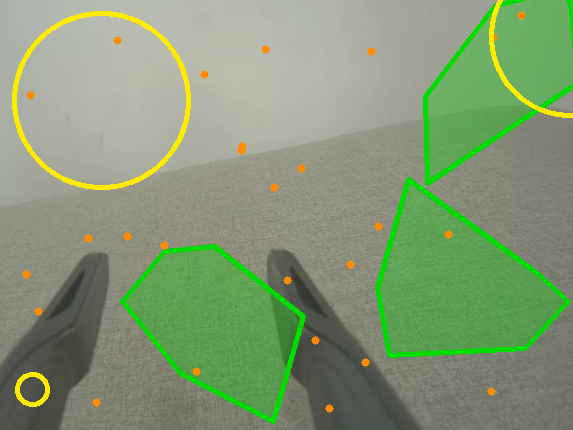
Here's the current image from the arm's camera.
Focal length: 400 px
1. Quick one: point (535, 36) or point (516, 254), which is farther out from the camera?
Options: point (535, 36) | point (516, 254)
point (535, 36)
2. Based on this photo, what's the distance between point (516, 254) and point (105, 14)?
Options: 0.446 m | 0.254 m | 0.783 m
0.446 m
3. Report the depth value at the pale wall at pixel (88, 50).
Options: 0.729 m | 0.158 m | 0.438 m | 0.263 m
0.438 m
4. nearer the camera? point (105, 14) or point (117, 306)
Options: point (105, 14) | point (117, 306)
point (117, 306)
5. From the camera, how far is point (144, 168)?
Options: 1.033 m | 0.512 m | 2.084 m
0.512 m
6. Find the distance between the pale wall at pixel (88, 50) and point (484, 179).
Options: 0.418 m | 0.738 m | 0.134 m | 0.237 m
0.418 m
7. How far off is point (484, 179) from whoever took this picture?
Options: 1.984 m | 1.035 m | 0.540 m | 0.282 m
0.282 m
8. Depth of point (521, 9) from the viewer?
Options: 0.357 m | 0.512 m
0.512 m
